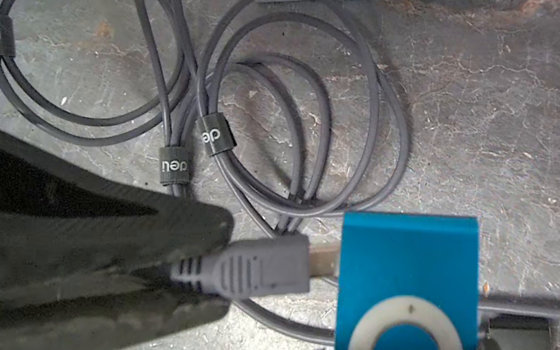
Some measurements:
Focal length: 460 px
- how far away is the surface at (14, 198) from the surface at (472, 245)
Report lengths in mm. Answer in JSON.
- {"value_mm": 105}
- How far into the scene is the surface at (472, 245), counting from the camera in mm? Answer in JSON.
- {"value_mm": 87}
- i need the depth for the surface at (507, 265)
Report lengths in mm. Answer in JSON.
- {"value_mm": 220}
- Compute the norm of the vector from the surface at (507, 265) to the surface at (371, 0). Report lengths in mm. Answer in JSON.
- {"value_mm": 166}
- What is the Euclidean distance between the surface at (355, 305) and the surface at (49, 246) in mm? Answer in JSON.
- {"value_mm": 55}
